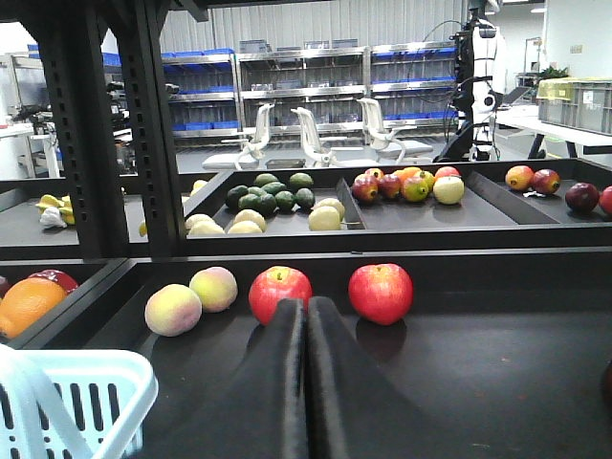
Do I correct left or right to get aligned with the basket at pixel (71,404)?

Left.

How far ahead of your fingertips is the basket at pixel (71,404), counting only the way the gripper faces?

22.4 cm.

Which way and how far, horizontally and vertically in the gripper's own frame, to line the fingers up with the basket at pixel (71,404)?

Left 19.5 cm, down 22.7 cm.

